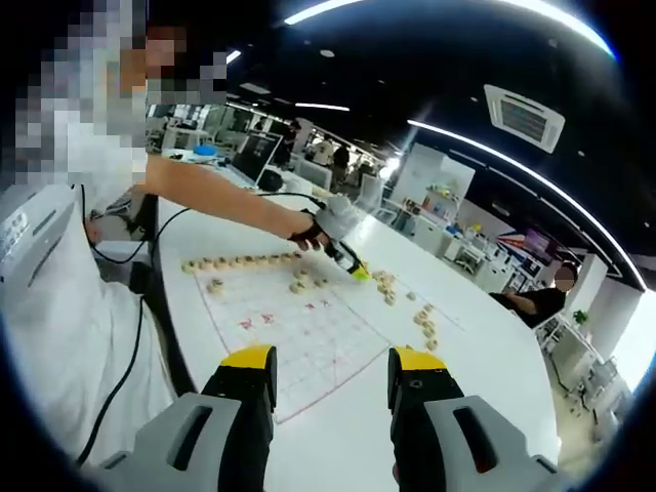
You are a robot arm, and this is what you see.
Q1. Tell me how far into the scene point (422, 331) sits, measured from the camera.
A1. 42 centimetres

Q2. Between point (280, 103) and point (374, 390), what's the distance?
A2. 619 centimetres

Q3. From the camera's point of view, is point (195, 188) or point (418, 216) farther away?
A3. point (418, 216)

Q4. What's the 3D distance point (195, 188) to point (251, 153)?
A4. 70 centimetres

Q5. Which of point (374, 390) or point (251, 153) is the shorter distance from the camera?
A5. point (374, 390)

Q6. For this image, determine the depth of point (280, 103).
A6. 469 centimetres

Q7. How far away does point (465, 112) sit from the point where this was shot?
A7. 235 centimetres

